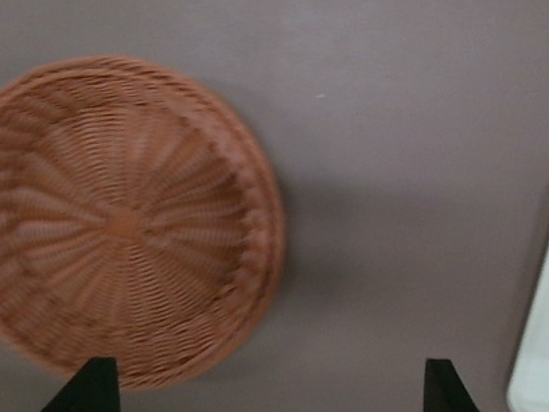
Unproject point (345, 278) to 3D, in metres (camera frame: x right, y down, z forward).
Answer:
(0.070, 0.070, 0.507)

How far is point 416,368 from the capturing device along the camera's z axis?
0.52 m

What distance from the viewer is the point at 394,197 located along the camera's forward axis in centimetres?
48.8

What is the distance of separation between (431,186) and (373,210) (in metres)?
0.06

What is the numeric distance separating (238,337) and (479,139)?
0.28 m

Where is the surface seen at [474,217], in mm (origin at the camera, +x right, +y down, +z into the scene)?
(192, 11, 487)

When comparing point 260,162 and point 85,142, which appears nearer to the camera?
point 260,162

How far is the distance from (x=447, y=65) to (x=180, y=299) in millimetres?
331

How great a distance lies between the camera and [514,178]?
18.76 inches

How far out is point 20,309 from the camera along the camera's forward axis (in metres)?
0.50

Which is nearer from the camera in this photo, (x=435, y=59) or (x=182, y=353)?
(x=435, y=59)

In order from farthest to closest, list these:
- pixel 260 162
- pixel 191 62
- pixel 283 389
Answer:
pixel 283 389, pixel 191 62, pixel 260 162

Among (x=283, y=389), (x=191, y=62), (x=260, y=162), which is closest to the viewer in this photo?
(x=260, y=162)

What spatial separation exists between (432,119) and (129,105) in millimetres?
275

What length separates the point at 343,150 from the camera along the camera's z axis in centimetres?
48.3

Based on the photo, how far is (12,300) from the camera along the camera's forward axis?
499 mm

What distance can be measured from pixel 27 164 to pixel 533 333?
1.671 feet

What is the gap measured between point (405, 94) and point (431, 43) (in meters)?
0.05

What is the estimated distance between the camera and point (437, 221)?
490mm

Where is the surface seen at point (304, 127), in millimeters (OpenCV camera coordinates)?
(29, -73, 481)

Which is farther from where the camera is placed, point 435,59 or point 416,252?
point 416,252

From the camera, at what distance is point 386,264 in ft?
1.65

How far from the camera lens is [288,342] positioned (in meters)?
0.53
